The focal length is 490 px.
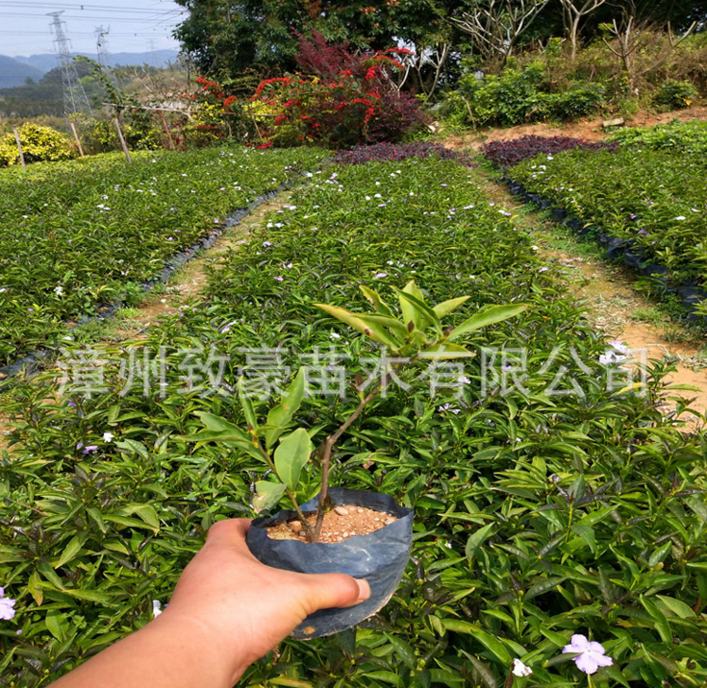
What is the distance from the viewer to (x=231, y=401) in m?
2.04

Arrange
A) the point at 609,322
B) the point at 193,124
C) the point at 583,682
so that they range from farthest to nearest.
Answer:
the point at 193,124, the point at 609,322, the point at 583,682

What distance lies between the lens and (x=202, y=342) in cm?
257

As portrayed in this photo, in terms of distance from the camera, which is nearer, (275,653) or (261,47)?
(275,653)

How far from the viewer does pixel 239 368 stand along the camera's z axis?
2.20 metres

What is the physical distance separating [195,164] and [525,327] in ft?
28.3

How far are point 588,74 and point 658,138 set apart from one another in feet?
16.8

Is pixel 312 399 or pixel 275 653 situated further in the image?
pixel 312 399

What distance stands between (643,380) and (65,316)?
3.77 m

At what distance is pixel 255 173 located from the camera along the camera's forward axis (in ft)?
25.6

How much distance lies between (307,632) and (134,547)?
84 cm

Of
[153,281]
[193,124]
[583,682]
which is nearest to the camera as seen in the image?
[583,682]

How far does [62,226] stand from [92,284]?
1.59m

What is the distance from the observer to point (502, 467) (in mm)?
1720

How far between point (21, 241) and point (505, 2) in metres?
16.9

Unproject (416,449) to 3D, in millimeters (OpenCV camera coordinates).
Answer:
(221, 367, 1704)

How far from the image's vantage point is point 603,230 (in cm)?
478

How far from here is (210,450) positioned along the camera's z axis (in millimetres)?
1788

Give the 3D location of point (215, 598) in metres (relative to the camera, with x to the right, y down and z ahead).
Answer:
(-0.19, 0.36, 0.69)

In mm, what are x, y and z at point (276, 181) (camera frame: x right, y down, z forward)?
(-1224, -2594, 7789)

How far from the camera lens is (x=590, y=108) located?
36.9 ft

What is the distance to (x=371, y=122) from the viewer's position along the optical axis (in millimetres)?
12031

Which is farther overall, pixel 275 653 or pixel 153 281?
pixel 153 281
